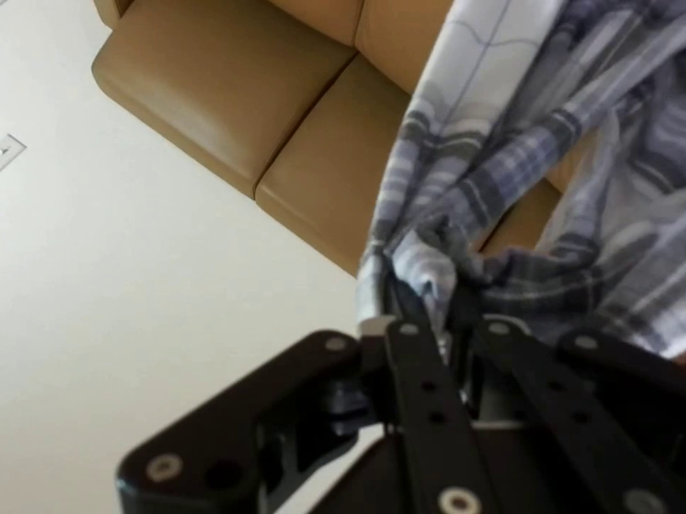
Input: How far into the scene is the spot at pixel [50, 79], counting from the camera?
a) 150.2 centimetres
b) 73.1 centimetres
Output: a
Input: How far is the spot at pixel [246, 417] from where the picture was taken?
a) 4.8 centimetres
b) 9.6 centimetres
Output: b
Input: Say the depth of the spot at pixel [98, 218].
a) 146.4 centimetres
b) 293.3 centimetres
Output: a
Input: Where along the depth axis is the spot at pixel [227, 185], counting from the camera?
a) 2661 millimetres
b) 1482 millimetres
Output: b
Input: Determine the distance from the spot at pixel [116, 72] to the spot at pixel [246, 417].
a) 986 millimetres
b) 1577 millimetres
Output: b
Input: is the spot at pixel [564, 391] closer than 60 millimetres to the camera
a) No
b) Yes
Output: a
